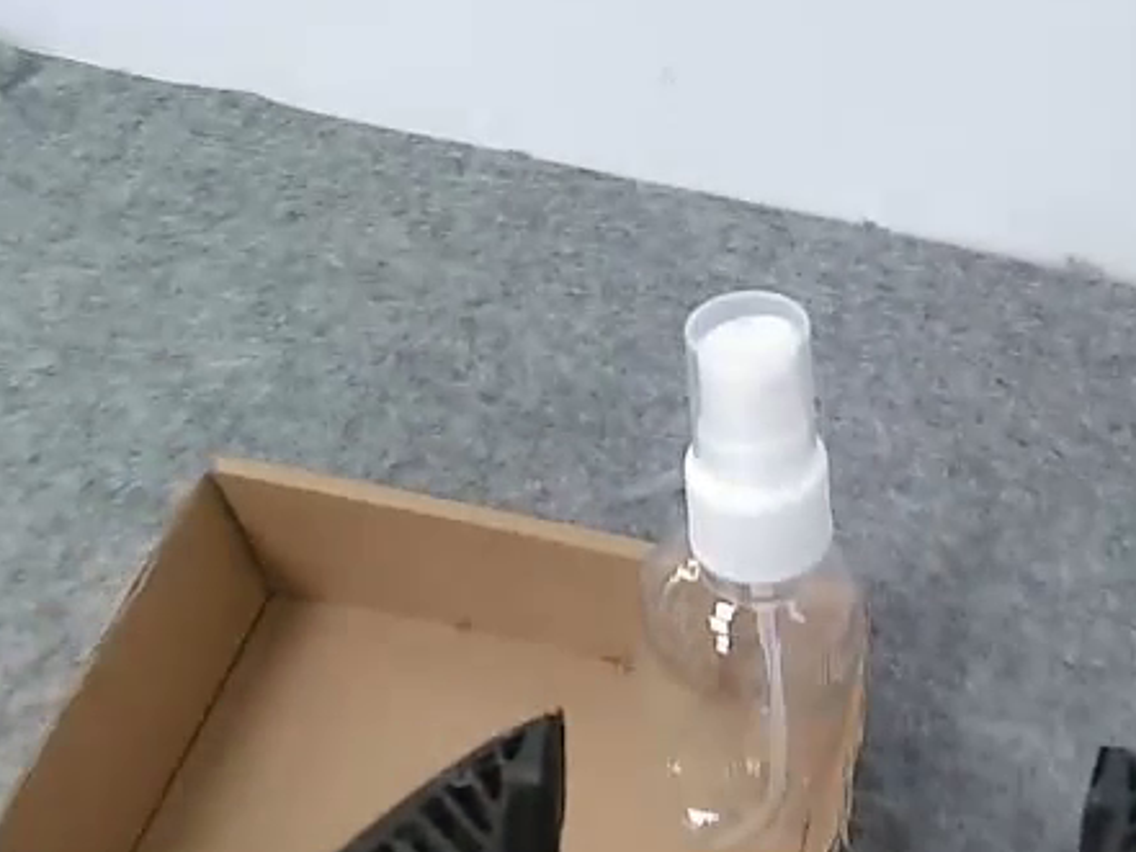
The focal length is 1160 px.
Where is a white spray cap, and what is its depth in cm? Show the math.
Location: (756, 467)
Edge pixels: (758, 292), (758, 583)
Size in pixels = 583 − 292 = 291 px
Actual size ≈ 4.7 cm
Distance = focal length × actual size ÷ size in pixels = 1160 × 4.7 ÷ 291 = 18.7 cm
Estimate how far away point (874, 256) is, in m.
0.385
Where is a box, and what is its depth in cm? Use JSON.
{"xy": [320, 637], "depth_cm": 30.4}
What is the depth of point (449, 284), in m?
0.377
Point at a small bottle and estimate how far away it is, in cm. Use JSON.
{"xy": [725, 572], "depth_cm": 18.8}
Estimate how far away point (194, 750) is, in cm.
28.7
